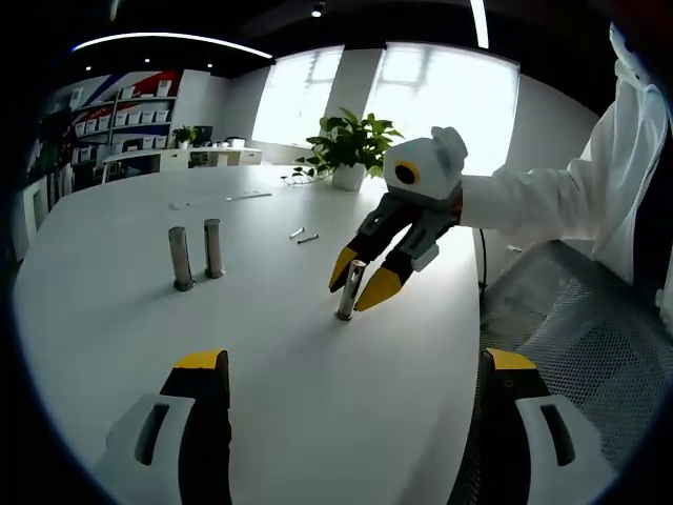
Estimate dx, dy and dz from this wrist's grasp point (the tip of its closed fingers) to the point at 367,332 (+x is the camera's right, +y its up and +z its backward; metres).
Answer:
(0.014, -0.016, -0.097)

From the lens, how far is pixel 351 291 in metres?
0.209

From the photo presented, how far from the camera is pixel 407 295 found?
0.294 m

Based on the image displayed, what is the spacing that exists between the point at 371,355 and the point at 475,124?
8.806ft

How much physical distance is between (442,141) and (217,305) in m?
0.270

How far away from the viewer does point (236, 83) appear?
348.7 centimetres

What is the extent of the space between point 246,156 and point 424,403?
3487mm

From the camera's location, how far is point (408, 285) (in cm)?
31.7

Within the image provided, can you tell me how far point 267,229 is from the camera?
0.372 metres

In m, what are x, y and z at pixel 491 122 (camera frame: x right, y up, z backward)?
(1.566, 1.494, -1.767)

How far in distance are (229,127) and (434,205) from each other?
17.757 ft

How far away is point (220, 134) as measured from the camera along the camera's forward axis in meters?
4.058

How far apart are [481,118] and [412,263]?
2.644 meters

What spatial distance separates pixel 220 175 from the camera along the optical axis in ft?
2.373

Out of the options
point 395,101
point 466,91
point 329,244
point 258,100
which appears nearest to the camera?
point 329,244

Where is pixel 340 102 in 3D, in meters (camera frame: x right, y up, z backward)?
(-0.138, 2.102, -2.501)

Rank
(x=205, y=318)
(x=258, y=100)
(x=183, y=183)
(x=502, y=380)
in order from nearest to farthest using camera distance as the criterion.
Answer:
(x=502, y=380), (x=205, y=318), (x=183, y=183), (x=258, y=100)

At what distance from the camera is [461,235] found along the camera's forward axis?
73.7 centimetres

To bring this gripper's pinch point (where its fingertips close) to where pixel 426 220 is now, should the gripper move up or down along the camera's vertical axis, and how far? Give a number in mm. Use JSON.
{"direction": "up", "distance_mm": 96}

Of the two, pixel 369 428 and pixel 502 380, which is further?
pixel 369 428

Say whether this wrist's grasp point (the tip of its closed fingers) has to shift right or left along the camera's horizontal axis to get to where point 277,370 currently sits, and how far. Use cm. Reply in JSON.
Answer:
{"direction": "left", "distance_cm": 5.9}

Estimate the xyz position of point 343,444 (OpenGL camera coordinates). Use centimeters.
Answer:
(-0.5, -12.1, -10.7)

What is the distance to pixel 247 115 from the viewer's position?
3.517m

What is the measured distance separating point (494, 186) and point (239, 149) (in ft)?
11.271

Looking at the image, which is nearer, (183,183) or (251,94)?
(183,183)

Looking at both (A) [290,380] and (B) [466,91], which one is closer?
(A) [290,380]

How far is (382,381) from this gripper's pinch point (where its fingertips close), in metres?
0.068
